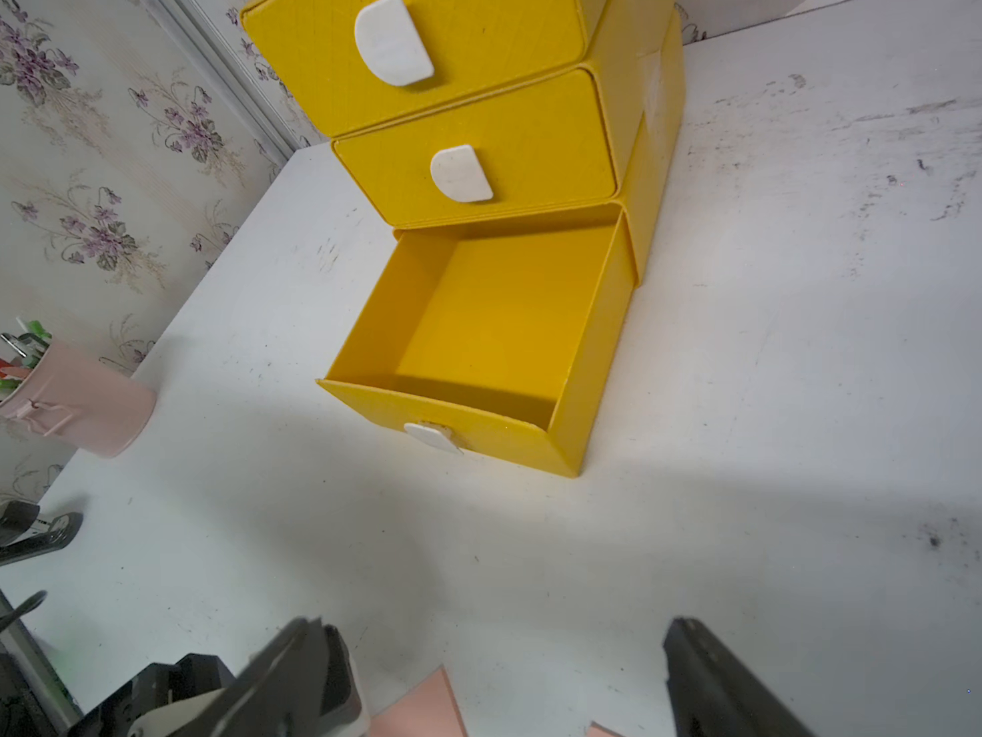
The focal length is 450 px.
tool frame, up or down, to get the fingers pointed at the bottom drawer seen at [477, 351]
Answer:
down
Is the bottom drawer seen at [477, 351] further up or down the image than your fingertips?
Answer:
up
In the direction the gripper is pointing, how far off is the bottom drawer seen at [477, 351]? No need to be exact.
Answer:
10 inches
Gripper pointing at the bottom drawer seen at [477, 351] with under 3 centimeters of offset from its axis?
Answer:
no
